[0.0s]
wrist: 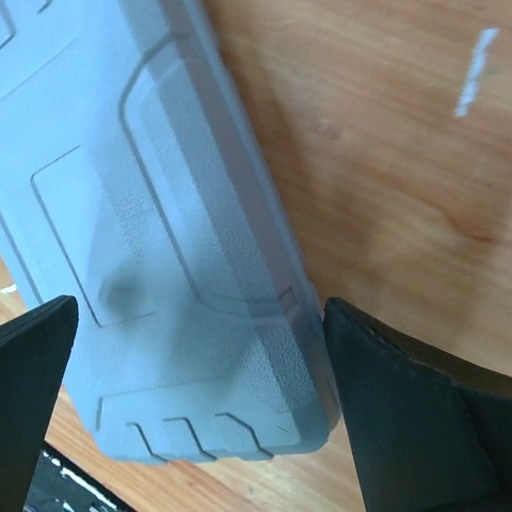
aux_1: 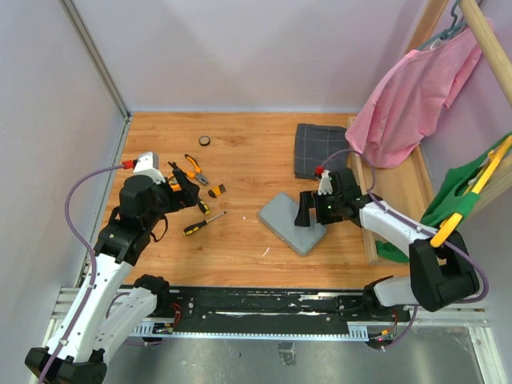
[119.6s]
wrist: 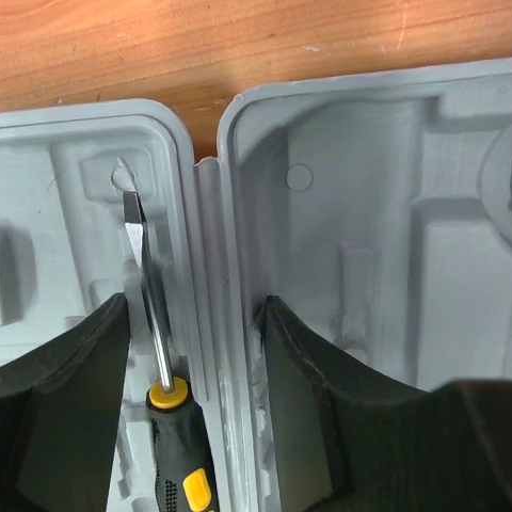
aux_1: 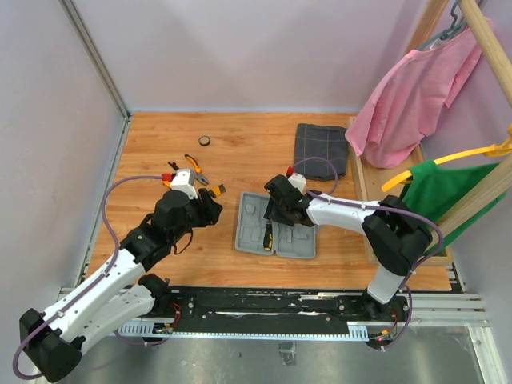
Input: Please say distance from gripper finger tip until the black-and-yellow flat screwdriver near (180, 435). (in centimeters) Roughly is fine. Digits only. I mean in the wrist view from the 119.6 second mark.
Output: 5
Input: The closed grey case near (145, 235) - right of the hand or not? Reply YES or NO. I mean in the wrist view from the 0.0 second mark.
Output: NO
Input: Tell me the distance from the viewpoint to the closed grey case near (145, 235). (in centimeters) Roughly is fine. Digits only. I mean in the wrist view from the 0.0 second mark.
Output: 14
